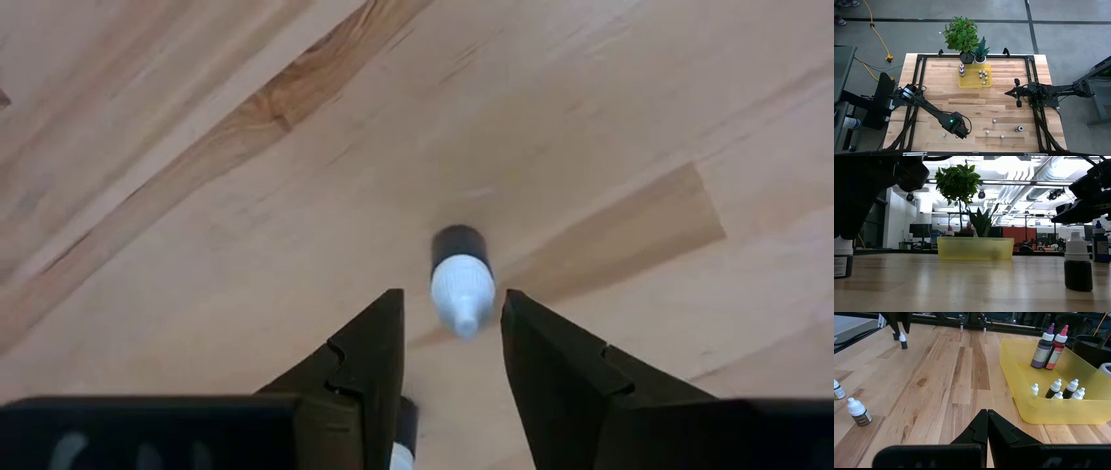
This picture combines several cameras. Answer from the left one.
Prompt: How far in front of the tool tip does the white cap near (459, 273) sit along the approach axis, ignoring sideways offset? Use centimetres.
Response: Close to 1.0cm.

